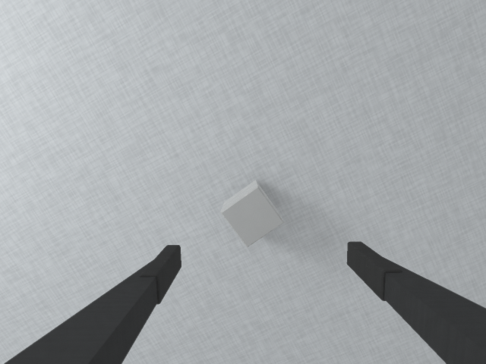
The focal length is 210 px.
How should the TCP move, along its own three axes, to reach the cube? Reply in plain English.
0.005 meters to the left, 0.006 meters up and 0.072 meters forward in the gripper frame.

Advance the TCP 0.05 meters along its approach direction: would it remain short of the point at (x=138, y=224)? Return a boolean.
True

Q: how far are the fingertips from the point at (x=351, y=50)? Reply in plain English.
It's 0.222 meters.

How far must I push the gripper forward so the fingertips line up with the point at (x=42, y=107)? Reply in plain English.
Around 0.111 meters forward.

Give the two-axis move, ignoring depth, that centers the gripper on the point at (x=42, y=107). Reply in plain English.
Translate 0.227 meters to the left and 0.111 meters up.

